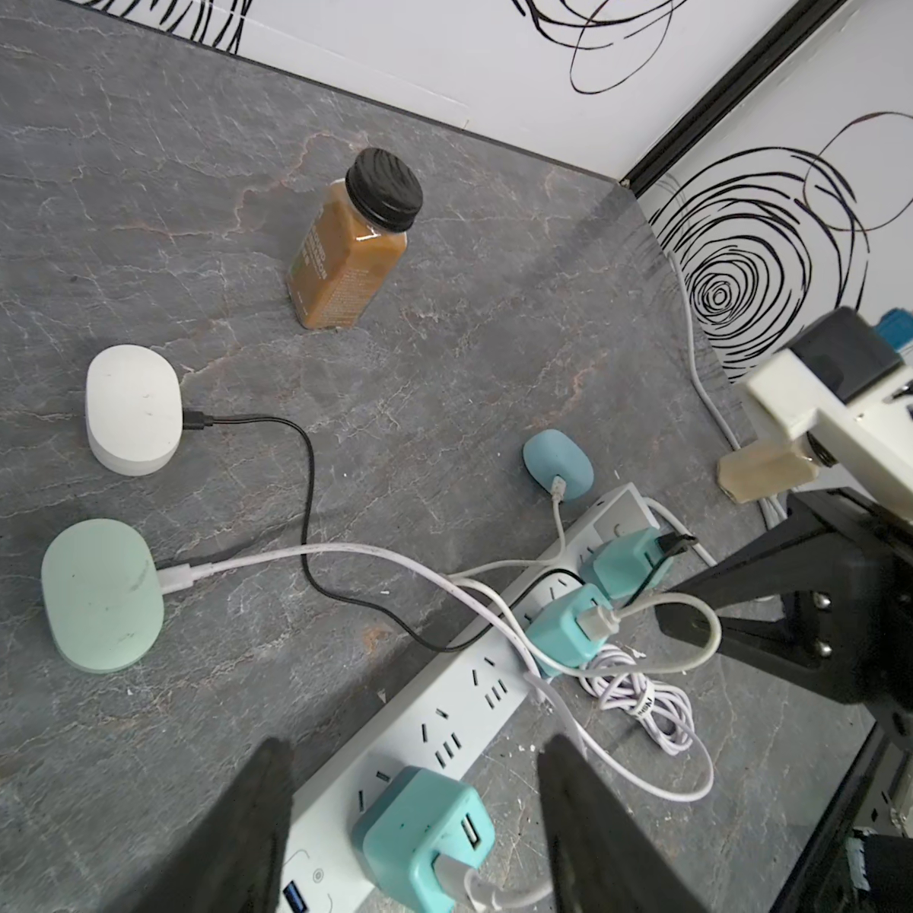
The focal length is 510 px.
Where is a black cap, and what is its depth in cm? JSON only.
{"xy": [386, 189], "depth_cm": 27.4}
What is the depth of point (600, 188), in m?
0.704
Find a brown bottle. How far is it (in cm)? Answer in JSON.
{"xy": [348, 253], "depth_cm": 29.1}
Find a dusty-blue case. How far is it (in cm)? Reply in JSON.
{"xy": [558, 465], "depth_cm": 40.3}
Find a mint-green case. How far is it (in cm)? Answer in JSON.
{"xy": [101, 593], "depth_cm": 20.8}
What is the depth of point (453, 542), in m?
0.346
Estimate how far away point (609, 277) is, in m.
0.617
